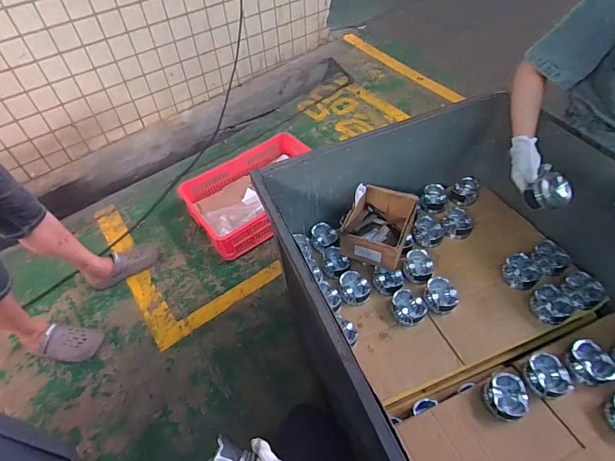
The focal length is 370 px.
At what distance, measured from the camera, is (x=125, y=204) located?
69.04 inches

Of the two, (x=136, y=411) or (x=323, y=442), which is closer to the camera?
(x=323, y=442)

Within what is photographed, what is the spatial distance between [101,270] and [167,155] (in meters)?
0.863

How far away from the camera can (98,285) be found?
1430mm

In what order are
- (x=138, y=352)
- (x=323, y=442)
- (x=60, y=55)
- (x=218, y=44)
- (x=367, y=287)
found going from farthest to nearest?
(x=218, y=44), (x=60, y=55), (x=138, y=352), (x=367, y=287), (x=323, y=442)

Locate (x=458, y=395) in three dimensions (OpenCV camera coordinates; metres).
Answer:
(0.312, 0.344, 0.781)

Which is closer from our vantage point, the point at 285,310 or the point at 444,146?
the point at 444,146

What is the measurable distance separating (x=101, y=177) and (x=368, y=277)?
1644 millimetres

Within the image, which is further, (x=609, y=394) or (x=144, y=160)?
(x=144, y=160)

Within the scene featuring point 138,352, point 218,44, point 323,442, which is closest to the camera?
point 323,442

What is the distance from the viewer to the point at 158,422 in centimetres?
109.2

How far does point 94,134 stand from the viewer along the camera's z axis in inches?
72.78

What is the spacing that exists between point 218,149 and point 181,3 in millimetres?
707

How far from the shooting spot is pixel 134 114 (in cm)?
192.9

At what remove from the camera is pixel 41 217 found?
3.780 ft

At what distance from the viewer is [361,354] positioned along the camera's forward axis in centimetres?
86.6

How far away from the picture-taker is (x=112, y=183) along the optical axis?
6.413 ft

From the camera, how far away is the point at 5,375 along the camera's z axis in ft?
4.026

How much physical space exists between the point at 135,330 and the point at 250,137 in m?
1.156

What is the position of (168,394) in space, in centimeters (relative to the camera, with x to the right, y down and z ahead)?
(-45.2, 53.4, 116.5)

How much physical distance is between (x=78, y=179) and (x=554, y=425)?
2116 mm

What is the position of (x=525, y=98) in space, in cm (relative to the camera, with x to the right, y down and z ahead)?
(47.8, -29.2, 83.6)

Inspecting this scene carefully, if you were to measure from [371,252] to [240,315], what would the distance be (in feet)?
2.136
